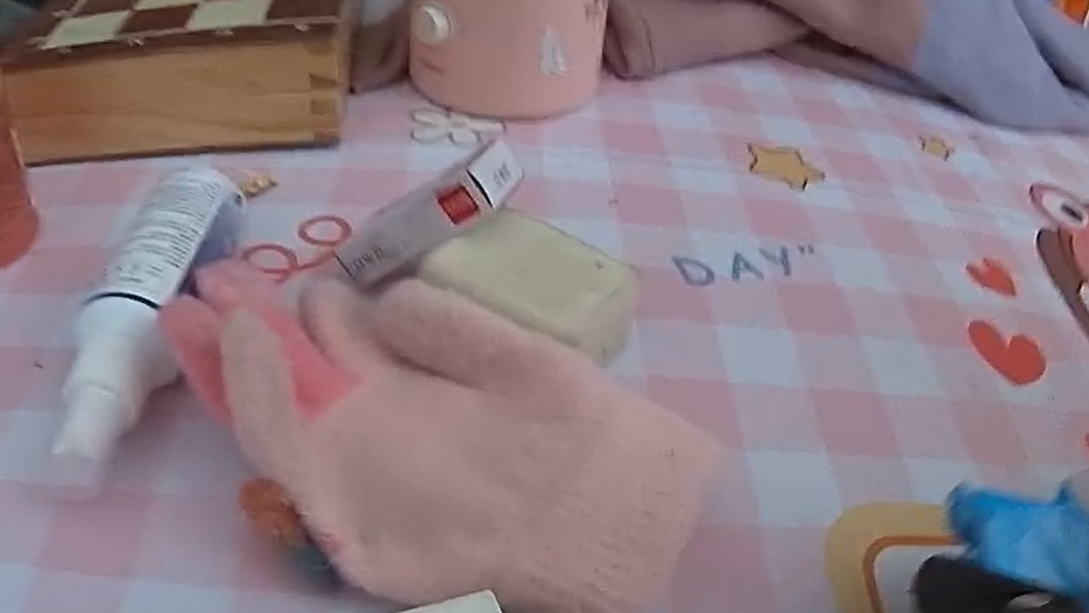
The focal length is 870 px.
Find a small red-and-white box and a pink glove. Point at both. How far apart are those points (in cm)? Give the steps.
Small red-and-white box: at (437, 211), depth ≈ 24.1 cm
Pink glove: at (447, 444), depth ≈ 20.8 cm
Difference across the image ≈ 6.5 cm
Depth difference = 24.1 - 20.8 = 3.3 cm
Straight-line distance = sqrt(difference across the image^2 + depth difference^2) = sqrt(6.5^2 + 3.3^2) = 7.3 cm
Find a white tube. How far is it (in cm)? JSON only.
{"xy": [145, 293], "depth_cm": 22.4}
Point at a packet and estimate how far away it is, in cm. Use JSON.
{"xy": [1030, 543], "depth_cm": 16.1}
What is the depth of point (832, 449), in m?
0.234
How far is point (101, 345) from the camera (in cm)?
21.6
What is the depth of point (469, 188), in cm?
23.5
